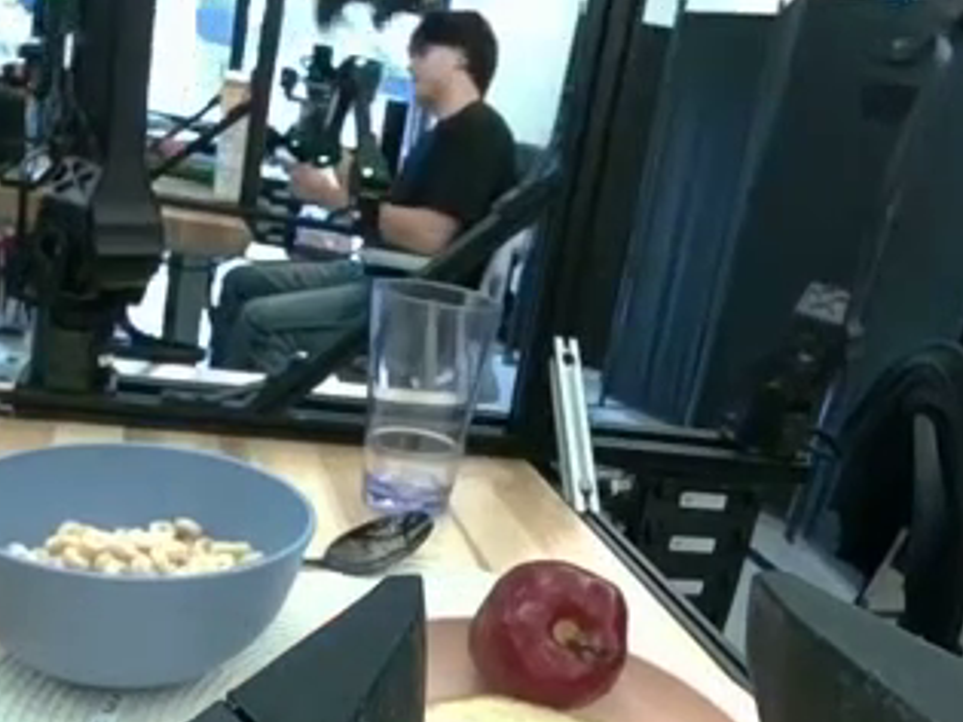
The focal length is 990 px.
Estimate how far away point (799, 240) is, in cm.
346.5
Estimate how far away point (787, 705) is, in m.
0.094
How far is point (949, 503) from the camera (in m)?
1.221
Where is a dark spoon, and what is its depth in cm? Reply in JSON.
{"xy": [377, 543], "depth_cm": 60.3}
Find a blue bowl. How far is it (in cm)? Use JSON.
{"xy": [105, 631], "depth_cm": 37.8}
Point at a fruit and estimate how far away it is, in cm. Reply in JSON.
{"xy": [545, 631], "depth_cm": 41.2}
